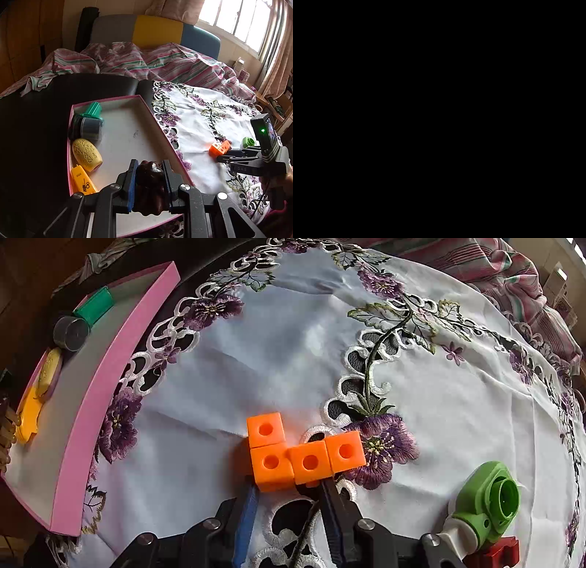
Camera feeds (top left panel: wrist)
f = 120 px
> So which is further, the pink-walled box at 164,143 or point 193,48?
It's point 193,48.
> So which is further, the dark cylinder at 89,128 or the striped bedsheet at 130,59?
It's the striped bedsheet.
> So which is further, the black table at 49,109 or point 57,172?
It's the black table at 49,109.
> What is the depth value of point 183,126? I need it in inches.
12.9in, roughly.
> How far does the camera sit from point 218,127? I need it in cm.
I'd say 36.2cm.
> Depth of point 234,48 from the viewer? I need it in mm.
1010mm or so.
